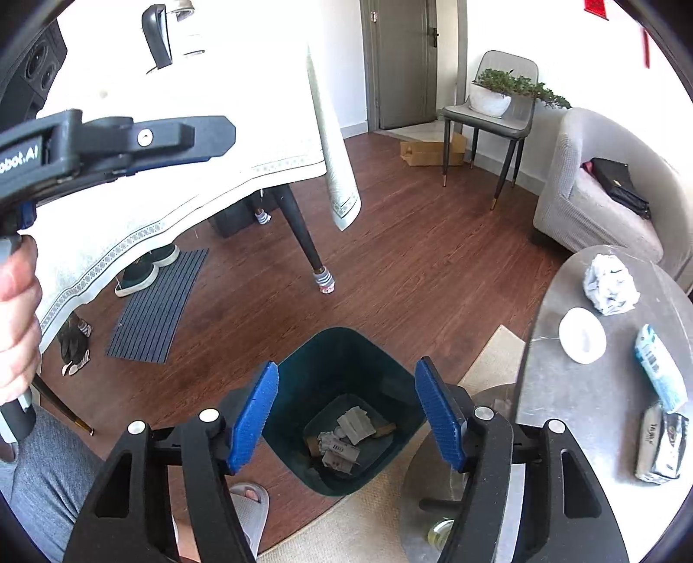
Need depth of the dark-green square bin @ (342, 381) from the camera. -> I'd say 59.1 cm.
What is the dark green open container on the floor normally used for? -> Holding rubbish
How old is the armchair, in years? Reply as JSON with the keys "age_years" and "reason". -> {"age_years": null, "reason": "The armchair's age can't be told from the photo."}
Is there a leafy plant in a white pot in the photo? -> Yes, there is.
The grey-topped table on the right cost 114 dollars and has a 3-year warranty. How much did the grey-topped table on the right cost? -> The grey-topped table cost 114 dollars.
